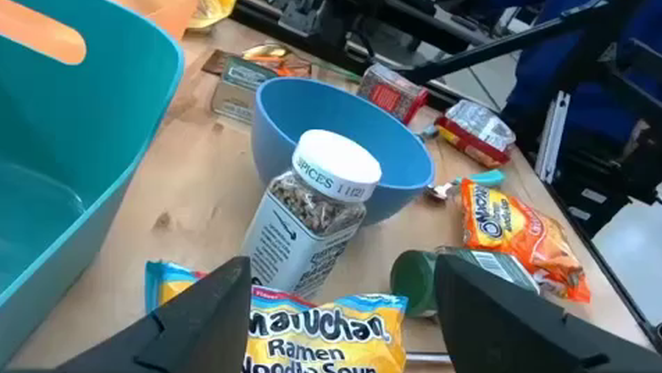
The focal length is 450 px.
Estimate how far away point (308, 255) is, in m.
0.227
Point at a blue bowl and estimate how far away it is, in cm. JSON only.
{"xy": [302, 105], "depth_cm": 39.8}
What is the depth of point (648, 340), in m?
0.417
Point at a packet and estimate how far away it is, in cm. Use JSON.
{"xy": [505, 227], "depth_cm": 40.3}
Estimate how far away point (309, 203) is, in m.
0.219
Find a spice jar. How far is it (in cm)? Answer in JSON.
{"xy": [310, 210], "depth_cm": 21.9}
